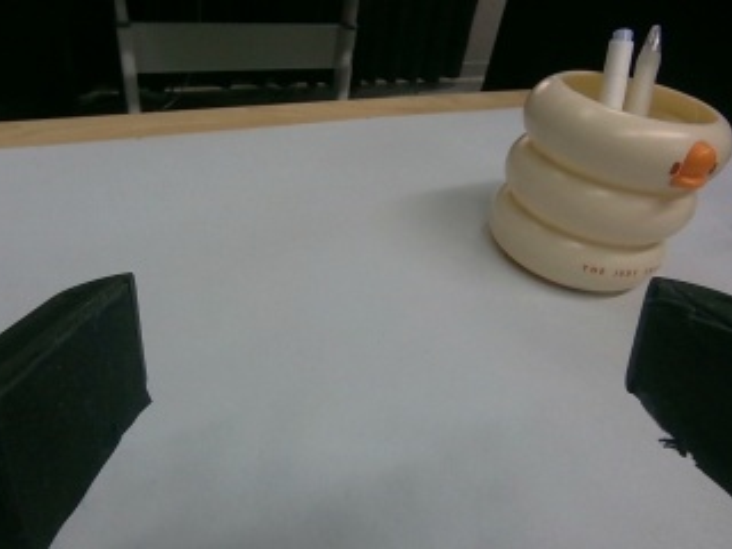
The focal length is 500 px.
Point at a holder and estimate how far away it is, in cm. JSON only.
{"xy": [609, 168], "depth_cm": 23.6}
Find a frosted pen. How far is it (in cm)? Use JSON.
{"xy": [618, 44], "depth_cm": 27.8}
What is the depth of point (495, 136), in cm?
46.2
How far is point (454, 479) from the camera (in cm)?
18.4
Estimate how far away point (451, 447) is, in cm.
19.5
